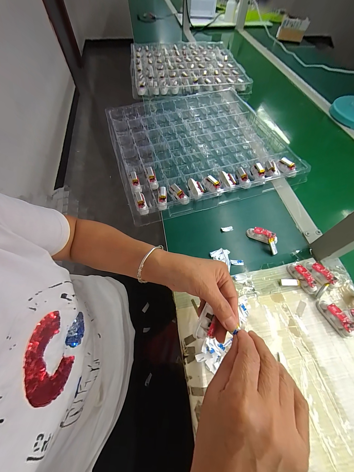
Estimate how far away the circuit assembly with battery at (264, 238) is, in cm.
39.1
